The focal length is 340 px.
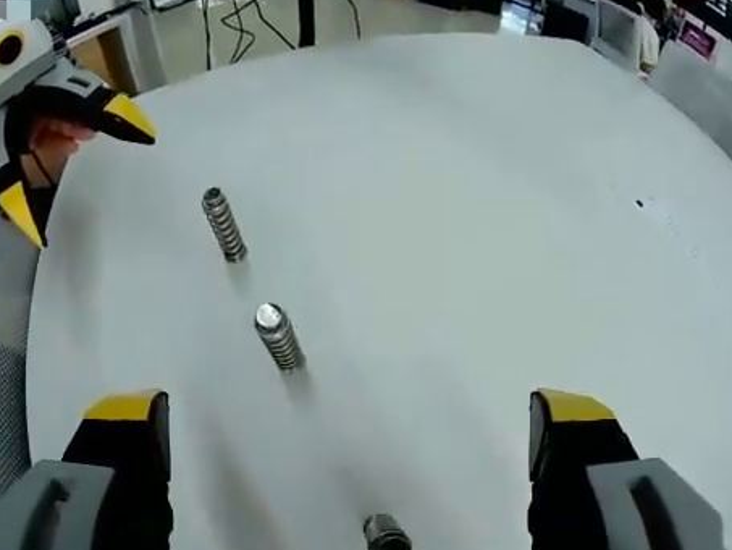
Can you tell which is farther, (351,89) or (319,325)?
(351,89)

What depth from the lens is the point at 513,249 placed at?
24.4cm

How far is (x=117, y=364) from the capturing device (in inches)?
6.71

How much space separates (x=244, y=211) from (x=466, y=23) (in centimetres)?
370.2

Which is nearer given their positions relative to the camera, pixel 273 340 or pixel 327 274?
pixel 273 340

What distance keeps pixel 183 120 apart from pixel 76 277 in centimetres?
24.5

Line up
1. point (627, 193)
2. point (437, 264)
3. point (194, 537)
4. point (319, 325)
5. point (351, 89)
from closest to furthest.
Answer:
point (194, 537) < point (319, 325) < point (437, 264) < point (627, 193) < point (351, 89)

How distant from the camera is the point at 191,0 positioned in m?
0.335

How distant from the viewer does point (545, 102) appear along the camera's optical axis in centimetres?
42.6

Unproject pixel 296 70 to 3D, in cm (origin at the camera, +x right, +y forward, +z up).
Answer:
(-9.6, 42.9, 29.8)

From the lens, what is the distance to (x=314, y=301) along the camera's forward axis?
21.0 cm

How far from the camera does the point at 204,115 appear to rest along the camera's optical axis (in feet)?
1.165

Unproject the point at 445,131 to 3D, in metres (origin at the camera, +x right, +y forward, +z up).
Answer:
(0.089, 0.347, 0.155)

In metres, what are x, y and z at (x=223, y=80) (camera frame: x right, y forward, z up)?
(-0.207, 0.420, 0.291)

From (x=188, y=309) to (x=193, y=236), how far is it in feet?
0.218

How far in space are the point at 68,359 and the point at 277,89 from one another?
1.285ft

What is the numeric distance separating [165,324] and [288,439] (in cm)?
10.9

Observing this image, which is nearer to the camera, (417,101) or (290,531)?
(290,531)

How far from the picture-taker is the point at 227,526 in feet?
0.409

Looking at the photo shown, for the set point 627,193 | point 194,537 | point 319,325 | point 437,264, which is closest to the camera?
point 194,537

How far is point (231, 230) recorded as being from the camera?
20.5 centimetres

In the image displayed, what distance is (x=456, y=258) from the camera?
0.237m

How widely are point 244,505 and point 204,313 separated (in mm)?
121
